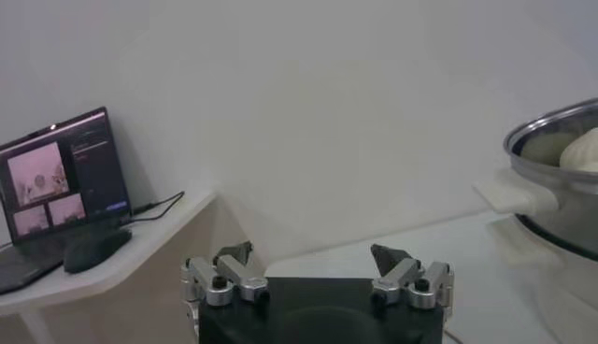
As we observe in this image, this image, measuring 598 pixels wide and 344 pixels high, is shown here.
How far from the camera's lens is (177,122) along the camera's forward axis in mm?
670

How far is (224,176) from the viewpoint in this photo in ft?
2.250

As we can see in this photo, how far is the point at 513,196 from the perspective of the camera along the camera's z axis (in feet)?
0.905

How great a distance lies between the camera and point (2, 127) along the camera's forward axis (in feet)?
2.400

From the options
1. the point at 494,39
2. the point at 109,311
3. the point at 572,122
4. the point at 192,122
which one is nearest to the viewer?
the point at 572,122

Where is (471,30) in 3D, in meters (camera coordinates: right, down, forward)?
(0.309, -0.258, 0.551)

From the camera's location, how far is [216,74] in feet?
2.078

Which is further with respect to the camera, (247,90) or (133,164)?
(133,164)

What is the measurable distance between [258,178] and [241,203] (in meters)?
0.073

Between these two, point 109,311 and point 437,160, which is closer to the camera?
point 437,160

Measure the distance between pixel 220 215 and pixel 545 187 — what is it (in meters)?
0.605

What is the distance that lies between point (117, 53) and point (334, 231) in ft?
1.988

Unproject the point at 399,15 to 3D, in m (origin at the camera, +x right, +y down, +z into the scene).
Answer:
(0.182, -0.289, 0.561)

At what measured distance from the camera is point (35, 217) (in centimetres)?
71.8

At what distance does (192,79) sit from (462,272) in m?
0.619

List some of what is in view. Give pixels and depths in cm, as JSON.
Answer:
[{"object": "laptop", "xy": [63, 177], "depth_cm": 68.9}]

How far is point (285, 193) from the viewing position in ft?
2.219

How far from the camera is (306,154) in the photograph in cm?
64.9
